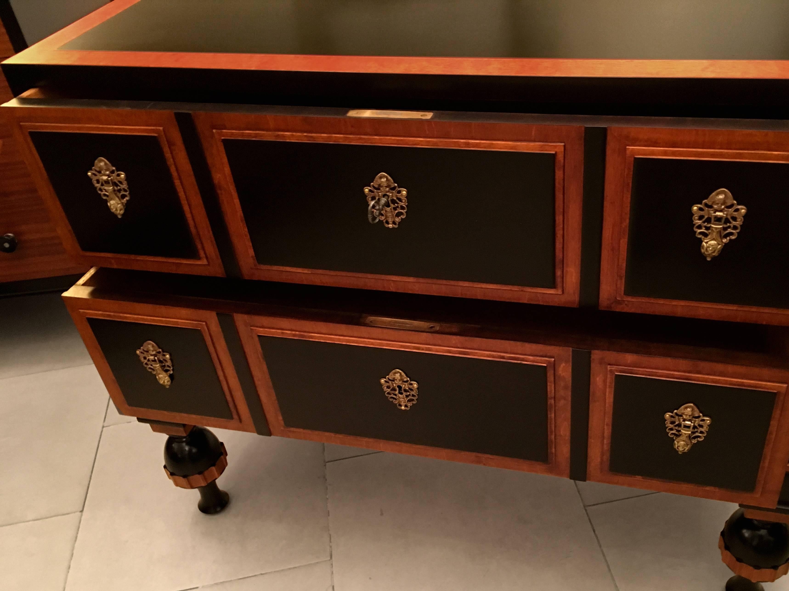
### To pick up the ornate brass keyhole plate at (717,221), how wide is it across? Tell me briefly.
0.05 m wide.

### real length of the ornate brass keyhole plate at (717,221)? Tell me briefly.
close to 0.07 m

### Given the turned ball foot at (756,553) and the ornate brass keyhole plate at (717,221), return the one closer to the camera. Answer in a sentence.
It looks like the ornate brass keyhole plate is nearer.

